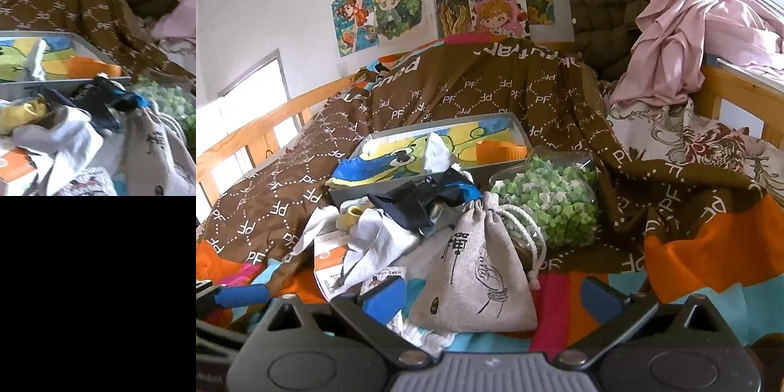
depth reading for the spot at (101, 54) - 0.570m
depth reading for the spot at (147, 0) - 0.921m
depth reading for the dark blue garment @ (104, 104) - 0.291m
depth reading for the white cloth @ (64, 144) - 0.252m
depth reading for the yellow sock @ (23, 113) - 0.256m
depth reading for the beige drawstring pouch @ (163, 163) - 0.258m
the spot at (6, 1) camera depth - 0.658m
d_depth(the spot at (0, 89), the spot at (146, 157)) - 0.102m
